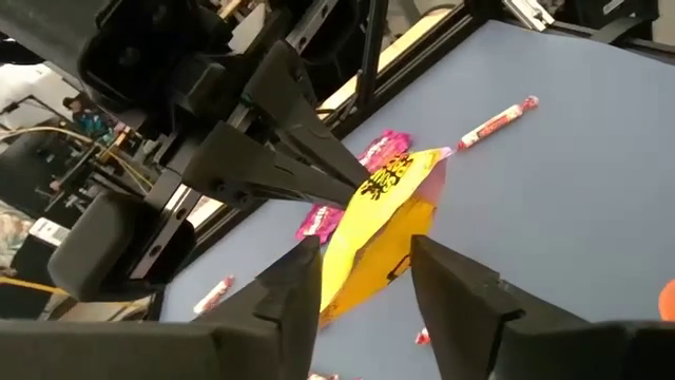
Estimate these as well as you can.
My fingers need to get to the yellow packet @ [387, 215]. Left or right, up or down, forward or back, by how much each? 0.4 centimeters to the right, 1.4 centimeters up, 0.3 centimeters back
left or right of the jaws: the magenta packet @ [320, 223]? left
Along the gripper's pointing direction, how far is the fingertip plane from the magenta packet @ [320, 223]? approx. 31.6 centimeters
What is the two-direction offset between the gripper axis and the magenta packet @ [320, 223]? 3.8 centimeters to the left, 13.7 centimeters down
